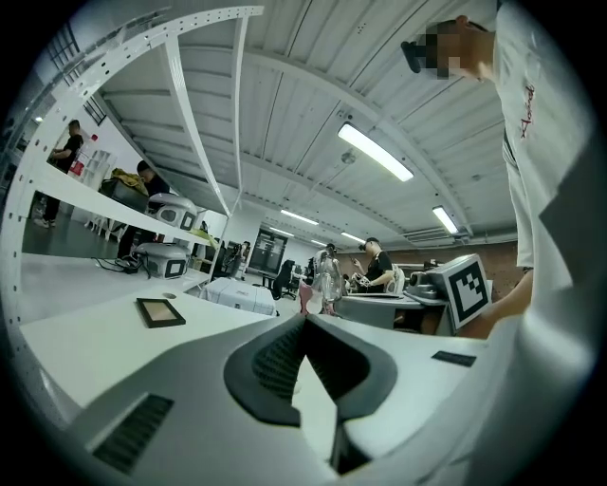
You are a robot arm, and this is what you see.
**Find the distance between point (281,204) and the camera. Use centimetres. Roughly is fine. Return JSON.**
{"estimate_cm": 457}

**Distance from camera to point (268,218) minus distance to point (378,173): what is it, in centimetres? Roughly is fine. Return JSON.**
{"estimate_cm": 230}

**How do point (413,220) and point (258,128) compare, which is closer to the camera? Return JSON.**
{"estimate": "point (258,128)"}

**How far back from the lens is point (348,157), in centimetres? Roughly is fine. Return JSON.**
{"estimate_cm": 163}

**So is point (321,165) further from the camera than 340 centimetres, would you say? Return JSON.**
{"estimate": false}

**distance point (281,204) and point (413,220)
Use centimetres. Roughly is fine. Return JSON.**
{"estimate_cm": 393}

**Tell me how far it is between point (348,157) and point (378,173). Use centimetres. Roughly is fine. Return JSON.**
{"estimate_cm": 96}

